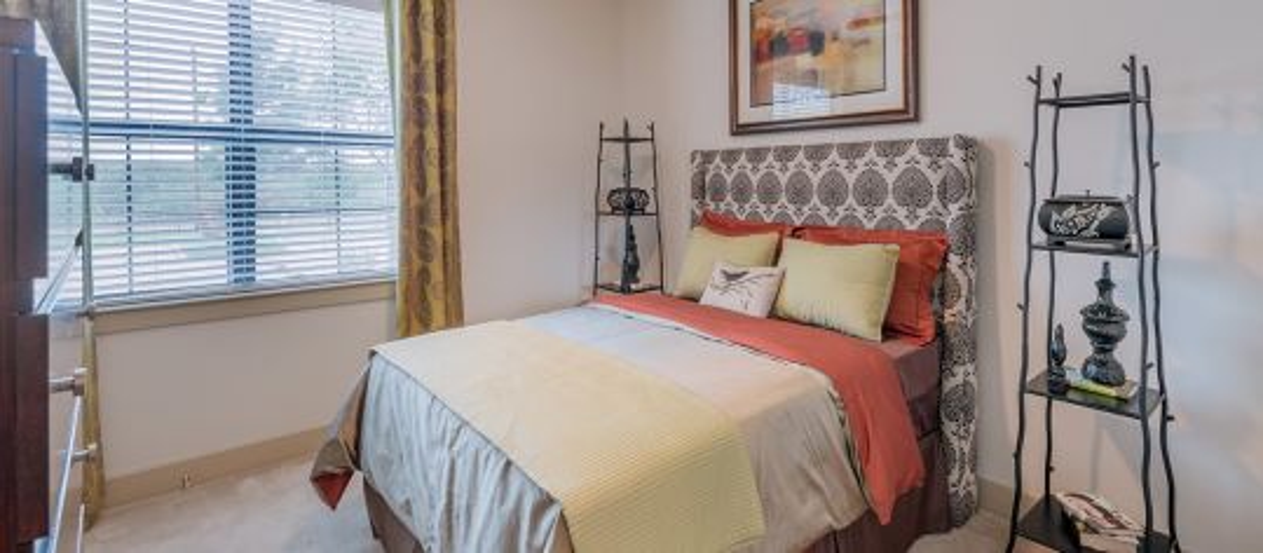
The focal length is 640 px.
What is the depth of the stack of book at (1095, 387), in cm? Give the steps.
Edge pixels: (1065, 374), (1137, 390)
True size ≈ 21.4 cm
Apparent size = √((1137 − 1065)² + (390 − 374)²) = 74 px
Distance from the camera = focal length × true size ÷ apparent size = 640 × 21.4 ÷ 74 = 185.1 cm
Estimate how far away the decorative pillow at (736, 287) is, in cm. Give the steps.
Edge pixels: (709, 278), (777, 294)
True size ≈ 28.5 cm
Apparent size = √((777 − 709)² + (294 − 278)²) = 70 px
Distance from the camera = focal length × true size ÷ apparent size = 640 × 28.5 ÷ 70 = 260.6 cm
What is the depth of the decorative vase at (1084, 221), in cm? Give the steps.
Edge pixels: (1037, 219), (1130, 217)
True size ≈ 26.5 cm
Apparent size = √((1130 − 1037)² + (219 − 217)²) = 93 px
Distance from the camera = focal length × true size ÷ apparent size = 640 × 26.5 ÷ 93 = 182.4 cm
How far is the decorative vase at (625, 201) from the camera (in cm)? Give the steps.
Edge pixels: (605, 199), (650, 201)
True size ≈ 25.2 cm
Apparent size = √((650 − 605)² + (201 − 199)²) = 45 px
Distance from the camera = focal length × true size ÷ apparent size = 640 × 25.2 ÷ 45 = 358.4 cm
